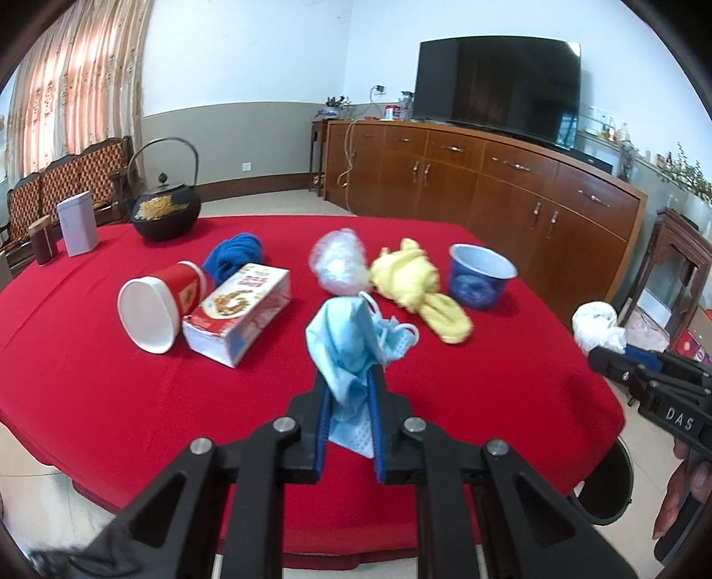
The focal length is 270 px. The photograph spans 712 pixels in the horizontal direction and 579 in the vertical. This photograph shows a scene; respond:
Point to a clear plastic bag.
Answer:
[337,264]

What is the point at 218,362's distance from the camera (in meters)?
0.21

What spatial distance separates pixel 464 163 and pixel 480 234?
377 millimetres

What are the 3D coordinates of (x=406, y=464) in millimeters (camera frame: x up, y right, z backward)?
(-41, 15, -60)

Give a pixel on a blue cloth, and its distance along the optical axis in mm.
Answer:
[235, 256], 292 mm

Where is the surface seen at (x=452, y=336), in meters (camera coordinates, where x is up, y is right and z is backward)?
(-0.030, 0.099, -0.245)

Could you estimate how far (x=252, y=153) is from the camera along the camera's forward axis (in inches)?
89.79

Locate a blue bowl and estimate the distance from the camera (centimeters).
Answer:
[481,276], 27.2 centimeters

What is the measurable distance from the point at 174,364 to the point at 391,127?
1.79 m

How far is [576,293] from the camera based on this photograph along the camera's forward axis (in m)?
0.84

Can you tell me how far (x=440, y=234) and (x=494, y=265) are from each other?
0.727 ft

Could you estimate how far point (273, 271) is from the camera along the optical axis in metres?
0.27

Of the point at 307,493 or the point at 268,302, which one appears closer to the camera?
the point at 307,493

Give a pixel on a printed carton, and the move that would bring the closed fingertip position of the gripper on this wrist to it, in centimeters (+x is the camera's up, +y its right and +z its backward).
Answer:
(240, 316), offset (2.5, -8.7, -7.7)

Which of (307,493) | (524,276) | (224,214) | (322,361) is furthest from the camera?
(224,214)

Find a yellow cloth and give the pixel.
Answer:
(418,285)

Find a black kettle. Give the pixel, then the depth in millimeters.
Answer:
(164,214), 375 millimeters

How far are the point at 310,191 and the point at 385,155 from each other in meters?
1.30

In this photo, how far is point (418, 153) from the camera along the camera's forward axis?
1.38m

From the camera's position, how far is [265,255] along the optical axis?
37.9 cm

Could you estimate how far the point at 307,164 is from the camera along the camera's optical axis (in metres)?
2.62

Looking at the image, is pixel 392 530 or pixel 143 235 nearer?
pixel 392 530

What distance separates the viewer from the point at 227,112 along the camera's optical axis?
6.210 ft
